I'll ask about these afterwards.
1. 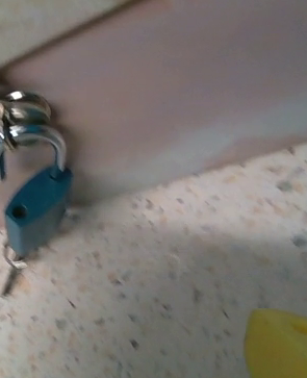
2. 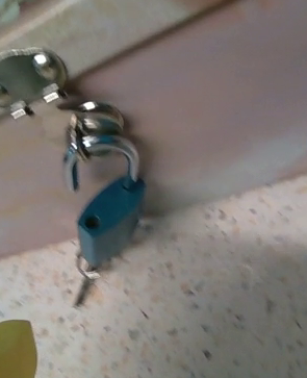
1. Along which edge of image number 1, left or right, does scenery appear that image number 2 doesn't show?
right
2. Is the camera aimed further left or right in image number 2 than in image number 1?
left
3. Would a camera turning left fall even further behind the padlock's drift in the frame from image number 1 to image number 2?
yes
